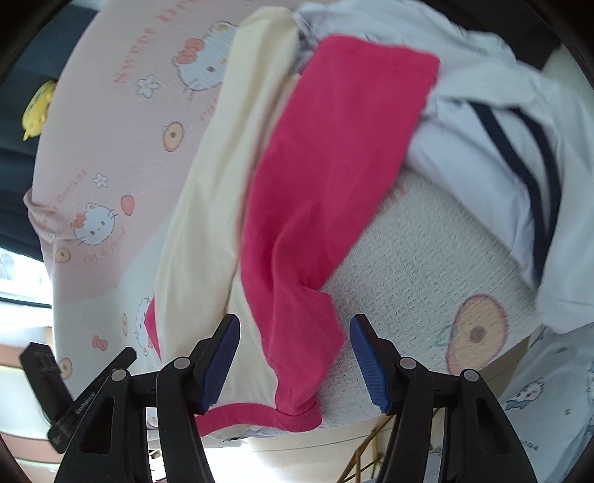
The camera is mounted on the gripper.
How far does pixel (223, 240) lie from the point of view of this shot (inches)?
about 9.0 inches
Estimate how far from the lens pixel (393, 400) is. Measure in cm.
about 6.1 centimeters
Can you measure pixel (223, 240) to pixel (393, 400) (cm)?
about 21.1 centimeters
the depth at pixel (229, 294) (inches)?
about 9.0 inches
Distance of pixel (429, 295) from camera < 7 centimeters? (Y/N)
N
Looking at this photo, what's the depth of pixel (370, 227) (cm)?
about 17.0 centimeters
